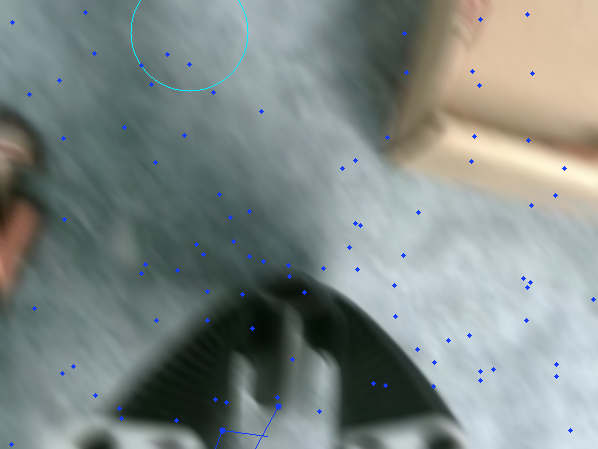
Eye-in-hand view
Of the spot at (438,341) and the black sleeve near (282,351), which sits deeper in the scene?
The spot at (438,341)
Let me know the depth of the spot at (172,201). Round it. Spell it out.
Thirteen centimetres
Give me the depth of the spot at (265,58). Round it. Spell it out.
Twelve centimetres
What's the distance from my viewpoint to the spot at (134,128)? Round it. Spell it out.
Thirteen centimetres
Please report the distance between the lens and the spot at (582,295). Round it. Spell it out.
Thirteen centimetres
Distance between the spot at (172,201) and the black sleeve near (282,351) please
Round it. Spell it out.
Six centimetres
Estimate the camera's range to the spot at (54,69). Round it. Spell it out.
Thirteen centimetres
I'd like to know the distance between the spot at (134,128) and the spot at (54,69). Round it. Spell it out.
Three centimetres
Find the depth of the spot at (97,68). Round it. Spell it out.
Thirteen centimetres
